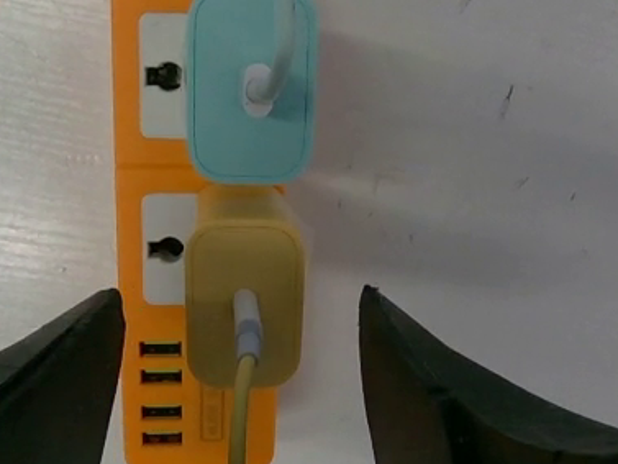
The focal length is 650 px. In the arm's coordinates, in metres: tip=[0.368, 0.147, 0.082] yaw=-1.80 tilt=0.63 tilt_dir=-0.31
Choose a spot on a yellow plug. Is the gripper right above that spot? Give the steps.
Yellow plug: pixel (245, 245)
Where the gripper would land: (237, 306)
Error right in the picture ≈ 0.001 m
Error up in the picture ≈ 0.016 m
Picture right, in the arm's axes = (cos(yaw), sin(yaw)) = (cos(-1.80), sin(-1.80)) = (-0.227, -0.974)
Picture up, in the arm's axes = (-sin(yaw), cos(yaw)) = (0.974, -0.227)
Move = error right × picture right + error up × picture up = 0.001 × (-0.227, -0.974) + 0.016 × (0.974, -0.227) = (0.015, -0.005) m
New position = tip + move = (0.368, 0.147) + (0.015, -0.005) = (0.383, 0.142) m
Distance to move = √(0.015² + (-0.005)²) = 0.016 m
Lined up (within 0.02 m)? 0.016 < 0.02, so yes
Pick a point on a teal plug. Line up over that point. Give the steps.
Teal plug: pixel (245, 143)
Where the gripper would land: (237, 306)
Error right in the picture ≈ 0.002 m
Error up in the picture ≈ 0.037 m
Picture right, in the arm's axes = (cos(yaw), sin(yaw)) = (cos(-1.80), sin(-1.80)) = (-0.227, -0.974)
Picture up, in the arm's axes = (-sin(yaw), cos(yaw)) = (0.974, -0.227)
Move = error right × picture right + error up × picture up = 0.002 × (-0.227, -0.974) + 0.037 × (0.974, -0.227) = (0.036, -0.010) m
New position = tip + move = (0.368, 0.147) + (0.036, -0.010) = (0.404, 0.137) m
Distance to move = √(0.036² + (-0.010)²) = 0.037 m
Lined up before moving (within 0.02 m)? 0.037 ≥ 0.02, so no
